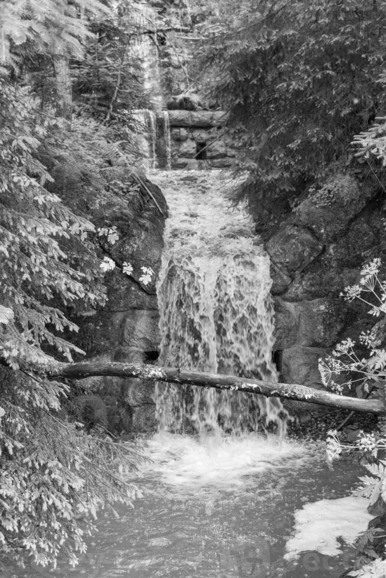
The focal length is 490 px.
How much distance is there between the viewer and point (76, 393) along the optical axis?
8.33 meters

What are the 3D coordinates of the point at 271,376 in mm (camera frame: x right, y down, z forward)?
(1422, 1582, 8859)

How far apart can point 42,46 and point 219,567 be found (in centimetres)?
496

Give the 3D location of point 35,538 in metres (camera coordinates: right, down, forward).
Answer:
(-1.18, 1.88, 3.70)

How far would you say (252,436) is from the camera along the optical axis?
857cm

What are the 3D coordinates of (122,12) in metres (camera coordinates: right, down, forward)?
(-1.35, -5.27, 9.36)

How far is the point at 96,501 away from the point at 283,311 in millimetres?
5594

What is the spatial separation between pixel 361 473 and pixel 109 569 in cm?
382

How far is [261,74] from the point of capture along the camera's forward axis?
9.07 metres

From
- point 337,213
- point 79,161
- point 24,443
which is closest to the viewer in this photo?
point 24,443

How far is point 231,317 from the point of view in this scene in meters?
9.00

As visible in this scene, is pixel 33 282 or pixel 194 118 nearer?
pixel 33 282

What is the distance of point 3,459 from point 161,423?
5.19 metres

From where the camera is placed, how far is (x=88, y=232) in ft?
28.2

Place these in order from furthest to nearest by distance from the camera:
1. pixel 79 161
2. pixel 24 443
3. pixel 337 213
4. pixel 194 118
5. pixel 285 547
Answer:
pixel 194 118
pixel 337 213
pixel 79 161
pixel 285 547
pixel 24 443

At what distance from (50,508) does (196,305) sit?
220 inches

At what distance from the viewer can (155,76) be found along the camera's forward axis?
58.0 ft

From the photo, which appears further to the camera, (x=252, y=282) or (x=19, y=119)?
(x=252, y=282)

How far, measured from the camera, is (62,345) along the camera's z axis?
14.5 ft

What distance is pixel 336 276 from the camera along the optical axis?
877 centimetres

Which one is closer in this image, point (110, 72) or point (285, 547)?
point (285, 547)

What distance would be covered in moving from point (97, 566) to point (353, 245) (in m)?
6.51

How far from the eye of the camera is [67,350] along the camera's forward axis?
14.1ft
